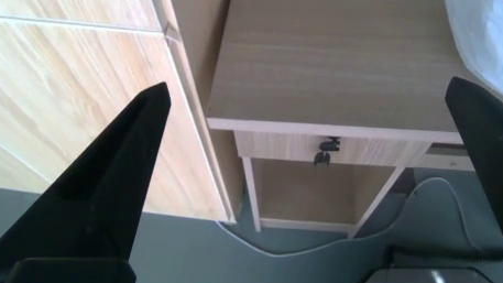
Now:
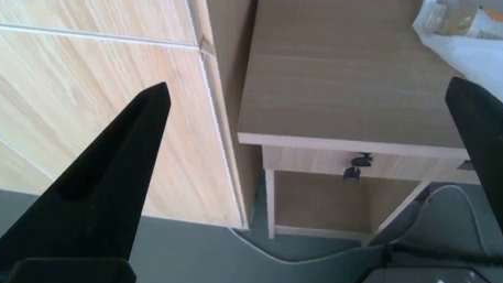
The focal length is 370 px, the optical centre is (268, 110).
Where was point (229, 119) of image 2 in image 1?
[202, 106]
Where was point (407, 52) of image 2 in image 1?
[376, 40]
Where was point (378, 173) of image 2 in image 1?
[350, 159]
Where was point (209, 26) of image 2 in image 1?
[173, 13]
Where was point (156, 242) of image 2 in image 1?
[144, 237]
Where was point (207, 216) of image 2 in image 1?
[193, 209]
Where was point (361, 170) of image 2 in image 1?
[330, 155]
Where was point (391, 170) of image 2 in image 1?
[362, 155]
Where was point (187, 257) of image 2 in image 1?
[175, 250]
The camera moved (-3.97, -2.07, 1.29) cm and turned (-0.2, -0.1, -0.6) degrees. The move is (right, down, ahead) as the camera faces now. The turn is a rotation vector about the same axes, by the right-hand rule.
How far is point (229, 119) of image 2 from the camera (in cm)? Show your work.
Match in image 1: (202, 106)
Lens distortion: small
Corrected for the turn = (202, 106) rotated by (0.2, 0.1, 0.6) degrees = (203, 104)
Shift in x = 203 - 229 = -26 px
Pixels from centre = 203 - 268 = -65 px
Depth = (focal length · move right - pixels from centre · move ahead) / shift = (370 · (-3.97) - (-65) · 1.29) / (-26) = (-1468.9 - (-83.85)) / (-26) = -1385.05 / (-26) = 53.3 cm
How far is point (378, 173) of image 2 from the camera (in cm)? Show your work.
Match in image 1: (350, 159)
Lens distortion: small
Corrected for the turn = (350, 159) rotated by (0.2, 0.1, 0.6) degrees = (350, 159)
Shift in x = 350 - 378 = -28 px
Pixels from centre = 350 - 268 = 82 px
Depth = (focal length · move right - pixels from centre · move ahead) / shift = (370 · (-3.97) - 82 · 1.29) / (-28) = (-1468.9 - 105.78) / (-28) = -1574.68 / (-28) = 56.2 cm
